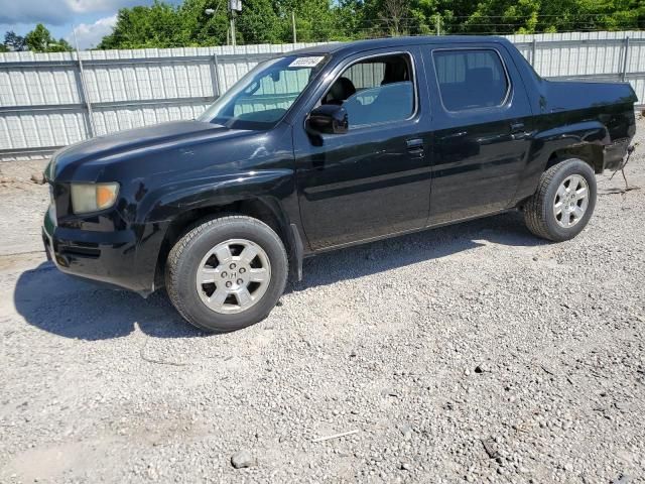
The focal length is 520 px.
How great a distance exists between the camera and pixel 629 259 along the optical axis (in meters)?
4.62

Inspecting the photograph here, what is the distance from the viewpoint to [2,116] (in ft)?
38.1

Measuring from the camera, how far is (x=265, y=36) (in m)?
40.3

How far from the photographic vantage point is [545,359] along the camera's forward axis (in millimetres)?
3197

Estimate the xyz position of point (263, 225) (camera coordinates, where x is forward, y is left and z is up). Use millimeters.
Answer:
(3689, 417, 118)

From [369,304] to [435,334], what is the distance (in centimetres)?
68

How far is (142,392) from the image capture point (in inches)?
121

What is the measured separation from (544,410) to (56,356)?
304 centimetres

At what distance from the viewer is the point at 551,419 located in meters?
2.64

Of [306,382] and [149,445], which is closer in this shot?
[149,445]

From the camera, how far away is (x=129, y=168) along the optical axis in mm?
3303

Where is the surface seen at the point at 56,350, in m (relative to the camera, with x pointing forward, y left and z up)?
(3.57, 1.82, -0.74)

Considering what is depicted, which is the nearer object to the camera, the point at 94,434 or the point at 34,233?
the point at 94,434

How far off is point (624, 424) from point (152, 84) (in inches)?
479

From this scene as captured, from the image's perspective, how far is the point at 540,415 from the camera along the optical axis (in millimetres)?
2678

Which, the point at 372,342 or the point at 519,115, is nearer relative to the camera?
the point at 372,342

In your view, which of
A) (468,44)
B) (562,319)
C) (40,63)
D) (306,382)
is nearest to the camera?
(306,382)

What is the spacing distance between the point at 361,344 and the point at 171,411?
1.28 m

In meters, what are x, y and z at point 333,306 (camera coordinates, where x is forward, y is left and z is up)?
(4.10, -0.08, -0.50)

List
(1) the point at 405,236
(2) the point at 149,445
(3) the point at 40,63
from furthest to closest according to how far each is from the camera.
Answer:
(3) the point at 40,63 → (1) the point at 405,236 → (2) the point at 149,445

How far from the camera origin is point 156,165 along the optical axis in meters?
3.34

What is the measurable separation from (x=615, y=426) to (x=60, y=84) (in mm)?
12701

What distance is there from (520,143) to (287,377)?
9.81 feet
